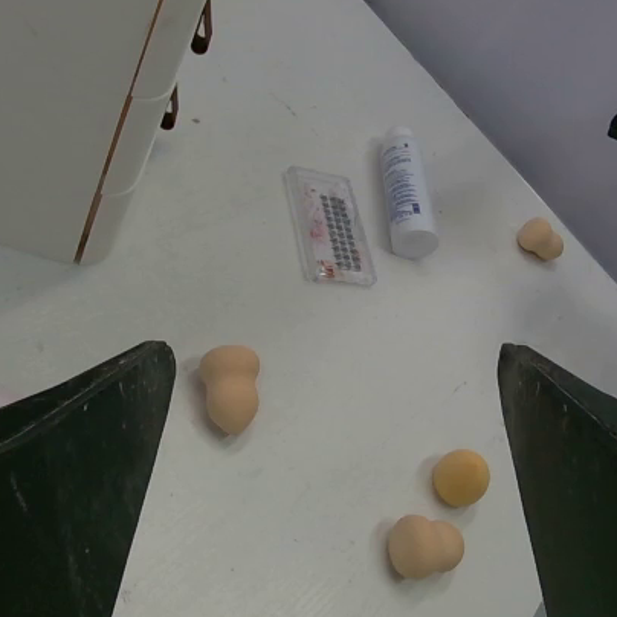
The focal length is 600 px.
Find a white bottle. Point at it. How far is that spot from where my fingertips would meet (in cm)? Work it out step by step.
Where the fingertips would meet: at (332, 357), depth ~ 14.9 cm
White bottle: at (414, 237), depth ~ 54.9 cm
Forward = object depth - fingertip depth = 54.9 - 14.9 = 40.0 cm
Right of the fingertips ~ 6.1 cm
Down from the fingertips ~ -6.5 cm
Straight-line distance = sqrt(forward**2 + right**2 + down**2) = sqrt(40.0**2 + 6.1**2 + (-6.5)**2) = 41.0 cm
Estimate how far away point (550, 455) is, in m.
0.110
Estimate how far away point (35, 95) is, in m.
0.287
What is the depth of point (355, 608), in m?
0.373
